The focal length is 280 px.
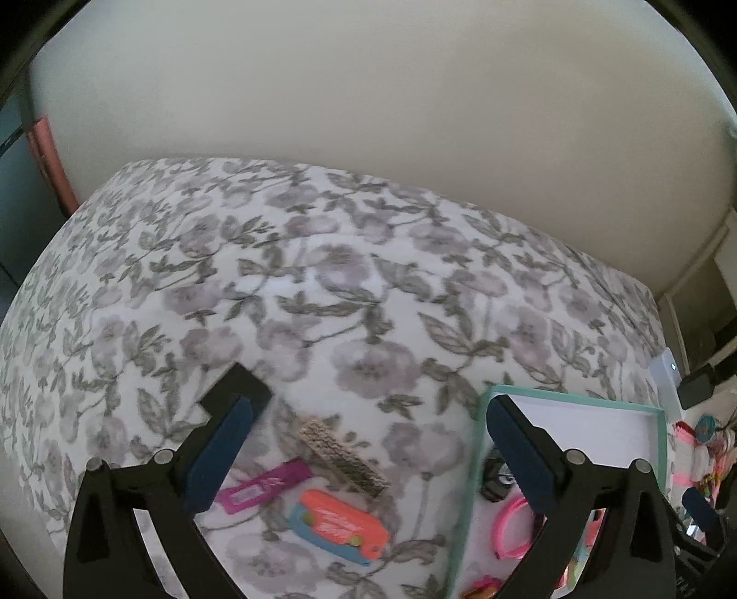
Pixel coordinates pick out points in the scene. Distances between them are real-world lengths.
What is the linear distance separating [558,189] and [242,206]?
480 millimetres

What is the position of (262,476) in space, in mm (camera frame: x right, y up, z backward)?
(-79, -122, -180)

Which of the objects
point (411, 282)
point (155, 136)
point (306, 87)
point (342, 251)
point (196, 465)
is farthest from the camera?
point (155, 136)

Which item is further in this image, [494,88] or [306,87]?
[306,87]

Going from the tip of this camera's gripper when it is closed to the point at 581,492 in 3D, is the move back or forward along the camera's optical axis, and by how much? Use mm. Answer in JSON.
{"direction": "back", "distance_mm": 84}

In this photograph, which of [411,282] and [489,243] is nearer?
[411,282]

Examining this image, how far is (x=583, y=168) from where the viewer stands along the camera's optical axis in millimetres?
295

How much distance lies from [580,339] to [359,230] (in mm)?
295

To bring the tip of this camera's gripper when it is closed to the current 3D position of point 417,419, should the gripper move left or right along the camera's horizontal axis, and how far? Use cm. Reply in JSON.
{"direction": "right", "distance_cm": 4.1}

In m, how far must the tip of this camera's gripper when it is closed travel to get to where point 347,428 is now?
0.102

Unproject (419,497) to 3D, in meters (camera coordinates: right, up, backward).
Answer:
(0.041, -0.142, -0.188)

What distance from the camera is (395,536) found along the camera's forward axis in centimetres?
17.0

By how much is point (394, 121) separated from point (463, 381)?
366 millimetres

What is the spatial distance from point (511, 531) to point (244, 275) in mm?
362

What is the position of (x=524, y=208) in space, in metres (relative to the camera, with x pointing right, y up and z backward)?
(0.256, 0.175, -0.385)

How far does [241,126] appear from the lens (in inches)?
15.59

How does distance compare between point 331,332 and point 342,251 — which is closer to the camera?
point 331,332

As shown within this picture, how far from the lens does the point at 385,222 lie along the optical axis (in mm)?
340

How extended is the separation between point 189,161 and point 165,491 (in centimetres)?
61.5

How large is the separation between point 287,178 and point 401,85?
8.80 inches

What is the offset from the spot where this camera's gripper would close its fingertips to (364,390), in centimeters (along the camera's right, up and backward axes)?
(-0.2, -2.7, -10.1)

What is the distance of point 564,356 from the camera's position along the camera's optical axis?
258mm

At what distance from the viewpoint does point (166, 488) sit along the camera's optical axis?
50 mm

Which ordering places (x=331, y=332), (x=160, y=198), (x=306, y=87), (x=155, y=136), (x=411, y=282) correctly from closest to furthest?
(x=331, y=332), (x=411, y=282), (x=306, y=87), (x=160, y=198), (x=155, y=136)

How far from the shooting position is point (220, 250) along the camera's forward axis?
0.304m

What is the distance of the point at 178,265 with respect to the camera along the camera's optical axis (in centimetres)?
29.0

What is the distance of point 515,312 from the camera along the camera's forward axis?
270mm
